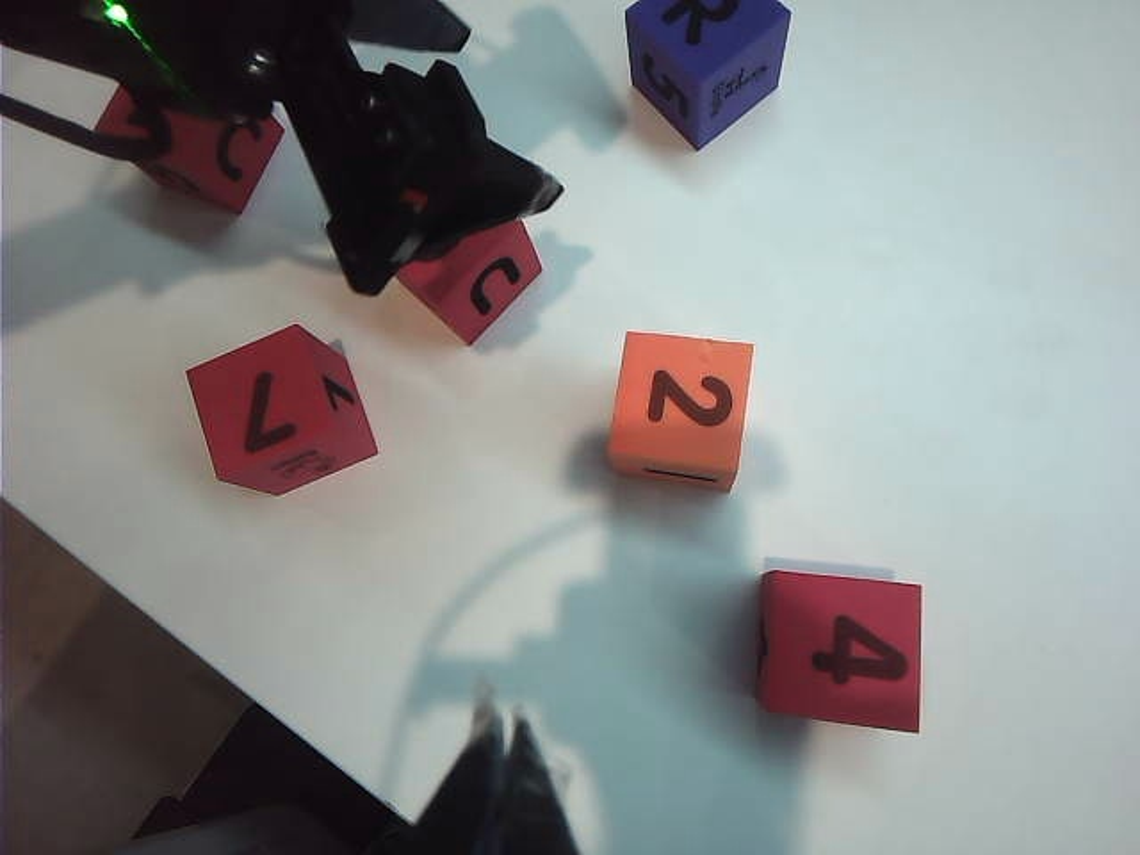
Let me check the distance from the orange block seen at (683, 387) to the purple cube seen at (706, 61). Use metres. Leave out the unit.
0.141
Let me check the distance from the red cube seen at (216, 161) to the red block seen at (282, 419). Use metres. Leave out the unit.
0.141
What depth would a depth sensor at the camera report for the orange block seen at (683, 387) (metres)? Leave out the unit.
0.311
Need to know the nearer one: the red cube seen at (216, 161) or the red block seen at (282, 419).
red block
Tell me how far into the scene the purple cube seen at (706, 61) sits, measured from the camera. Use metres. Leave out the unit.
0.341
What's the red block seen at (282, 419)'s width (metres)? Leave out the unit.
0.068
